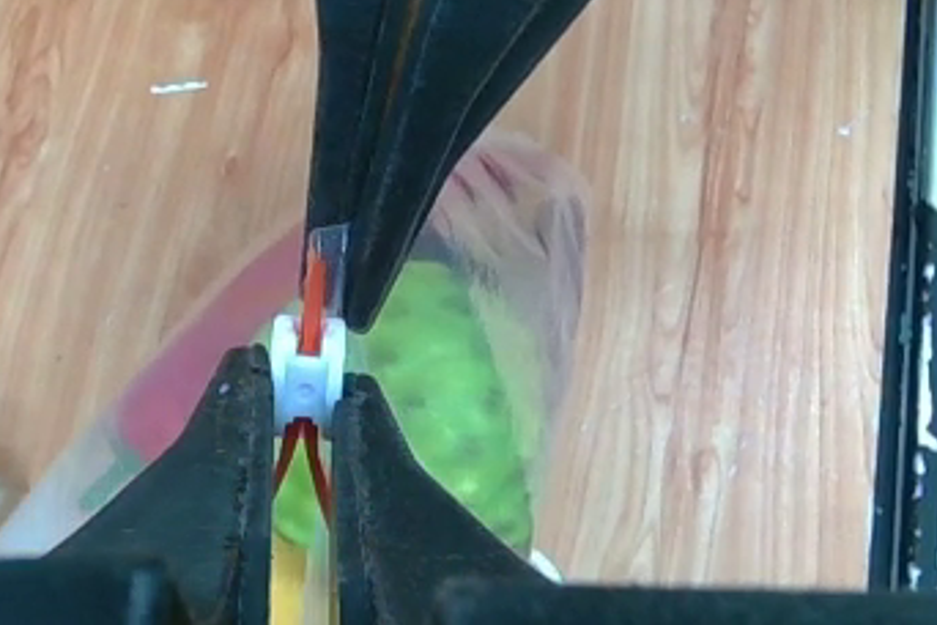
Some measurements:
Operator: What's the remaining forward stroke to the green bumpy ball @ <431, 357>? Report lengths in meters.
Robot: 0.053
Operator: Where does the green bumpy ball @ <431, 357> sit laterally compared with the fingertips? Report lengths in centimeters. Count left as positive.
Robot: -2.6
